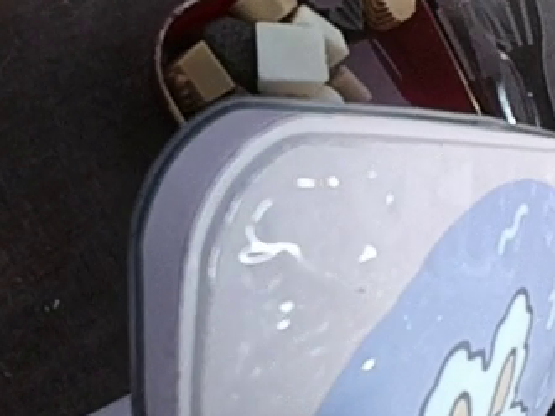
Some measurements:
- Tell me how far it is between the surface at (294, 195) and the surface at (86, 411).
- Approx. 144 millimetres
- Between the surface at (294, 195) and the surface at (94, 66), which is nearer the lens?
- The surface at (294, 195)
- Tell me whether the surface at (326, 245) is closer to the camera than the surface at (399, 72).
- Yes
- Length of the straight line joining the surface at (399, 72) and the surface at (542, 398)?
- Approx. 186 millimetres
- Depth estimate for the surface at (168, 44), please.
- Approx. 193 millimetres
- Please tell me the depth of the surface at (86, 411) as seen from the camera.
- Approx. 177 millimetres
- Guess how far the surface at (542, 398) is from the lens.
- Approx. 164 millimetres
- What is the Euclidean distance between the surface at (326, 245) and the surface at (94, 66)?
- Approx. 148 millimetres
